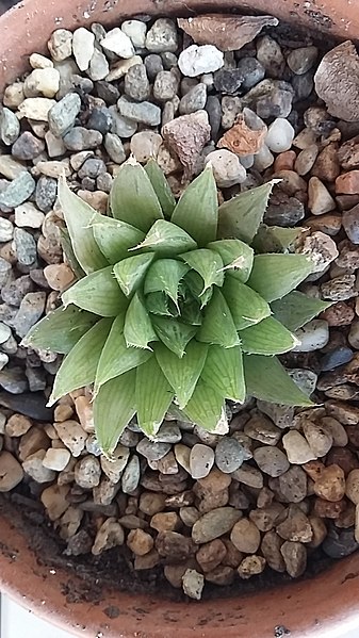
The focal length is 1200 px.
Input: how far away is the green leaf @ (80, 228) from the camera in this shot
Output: 23.0 centimeters.
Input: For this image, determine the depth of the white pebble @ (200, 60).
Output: Roughly 26.4 centimeters.
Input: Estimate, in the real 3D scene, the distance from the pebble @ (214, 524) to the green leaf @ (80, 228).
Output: About 7.4 centimeters, straight-line.
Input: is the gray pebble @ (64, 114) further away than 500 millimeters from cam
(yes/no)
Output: No.
